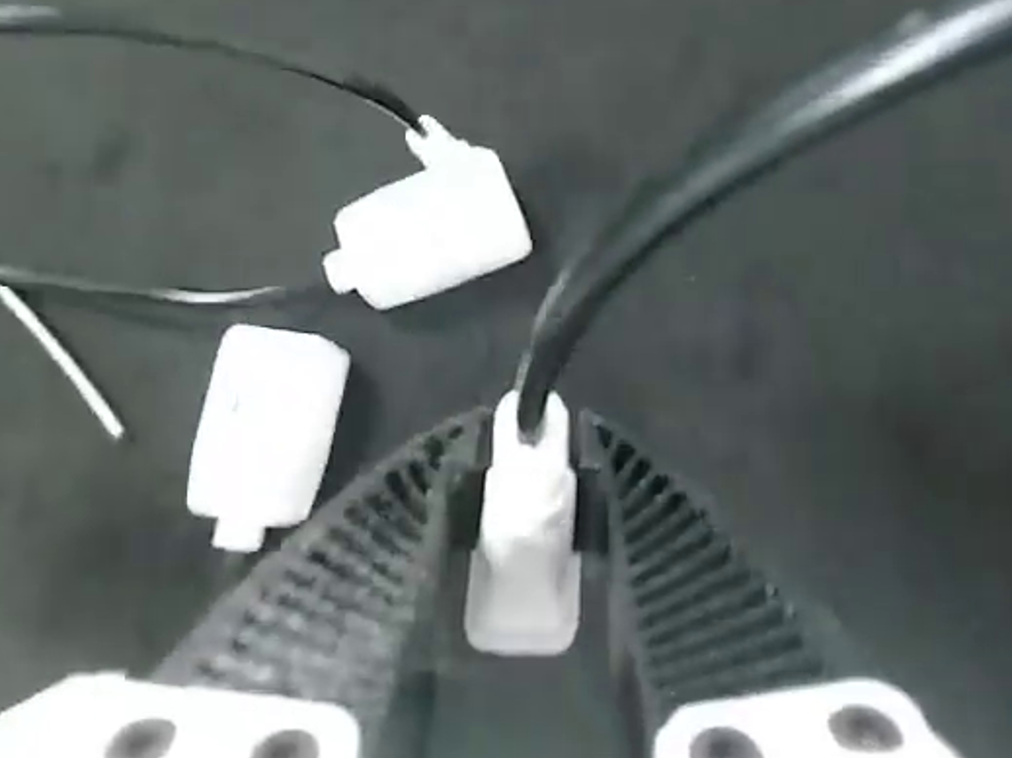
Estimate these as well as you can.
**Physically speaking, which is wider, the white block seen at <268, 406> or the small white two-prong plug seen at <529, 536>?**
the white block

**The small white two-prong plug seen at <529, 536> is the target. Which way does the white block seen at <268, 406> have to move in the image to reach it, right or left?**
right

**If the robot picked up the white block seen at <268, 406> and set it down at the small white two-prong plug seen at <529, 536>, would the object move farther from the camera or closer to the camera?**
closer

